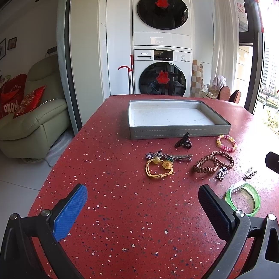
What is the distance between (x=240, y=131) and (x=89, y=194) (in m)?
0.480

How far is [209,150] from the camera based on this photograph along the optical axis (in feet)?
0.941

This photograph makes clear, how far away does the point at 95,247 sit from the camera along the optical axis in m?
0.126

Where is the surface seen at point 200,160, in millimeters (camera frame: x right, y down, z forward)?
(122, 41, 243)

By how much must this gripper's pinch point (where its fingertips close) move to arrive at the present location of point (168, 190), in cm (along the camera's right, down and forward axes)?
(4.7, 4.2, 7.7)

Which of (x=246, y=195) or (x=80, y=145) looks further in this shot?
(x=80, y=145)

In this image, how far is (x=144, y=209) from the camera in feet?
0.582

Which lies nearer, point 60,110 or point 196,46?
point 60,110

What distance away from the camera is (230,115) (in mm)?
472

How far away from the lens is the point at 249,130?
371 millimetres

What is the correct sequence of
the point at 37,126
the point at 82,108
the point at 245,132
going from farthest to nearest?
the point at 82,108 → the point at 37,126 → the point at 245,132

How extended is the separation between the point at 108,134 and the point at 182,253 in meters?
0.326

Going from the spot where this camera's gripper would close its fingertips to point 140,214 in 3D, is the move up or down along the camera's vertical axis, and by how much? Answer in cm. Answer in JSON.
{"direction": "down", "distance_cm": 6.6}

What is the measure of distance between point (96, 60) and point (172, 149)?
3.294ft

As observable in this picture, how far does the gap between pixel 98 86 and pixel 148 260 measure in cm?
116.4

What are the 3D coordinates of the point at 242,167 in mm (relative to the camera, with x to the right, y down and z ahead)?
(236, 60, 230)

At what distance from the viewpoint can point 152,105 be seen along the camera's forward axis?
49.3cm

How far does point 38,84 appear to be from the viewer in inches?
44.91

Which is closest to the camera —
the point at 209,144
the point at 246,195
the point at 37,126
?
the point at 246,195

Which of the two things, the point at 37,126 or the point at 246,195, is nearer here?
the point at 246,195

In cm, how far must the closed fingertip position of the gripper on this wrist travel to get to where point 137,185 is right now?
9.5

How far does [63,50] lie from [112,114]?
950mm

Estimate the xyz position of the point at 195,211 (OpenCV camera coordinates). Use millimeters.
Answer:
(85, 108, 166)

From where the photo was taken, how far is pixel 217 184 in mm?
202

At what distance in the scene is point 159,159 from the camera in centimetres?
25.6

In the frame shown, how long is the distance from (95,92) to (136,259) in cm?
117.0

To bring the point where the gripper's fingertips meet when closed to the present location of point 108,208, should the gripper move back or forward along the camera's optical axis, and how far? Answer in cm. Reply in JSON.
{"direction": "forward", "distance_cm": 5.1}
